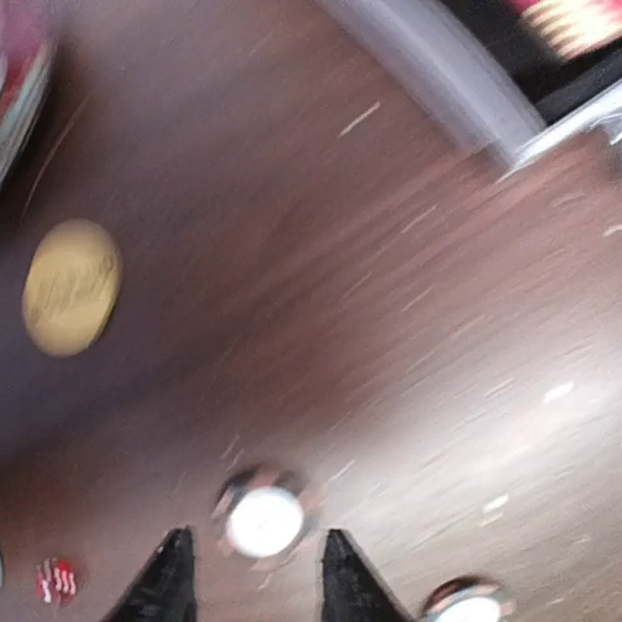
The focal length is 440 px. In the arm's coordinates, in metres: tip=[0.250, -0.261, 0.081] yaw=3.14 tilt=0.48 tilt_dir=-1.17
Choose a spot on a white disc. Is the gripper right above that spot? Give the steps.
White disc: pixel (266, 521)
Where the gripper would land: (295, 462)
Error right in the image ≈ -0.010 m
Error up in the image ≈ -0.024 m
Image right, in the arm's axes = (cos(yaw), sin(yaw)) = (cos(3.14), sin(3.14)) = (-1.000, 0.002)
Image up, in the arm's axes = (-sin(yaw), cos(yaw)) = (-0.002, -1.000)
Move = error right * image right + error up * image up = -0.010 * (-1.000, 0.002) + (-0.024) * (-0.002, -1.000) = (0.010, 0.024) m
Target = tip + move = (0.250, -0.261) + (0.010, 0.024) = (0.260, -0.237) m
Distance to move = sqrt(0.010^2 + 0.024^2) = 0.026 m
Lined up (within 0.02 m)? 0.026 >= 0.02, so no
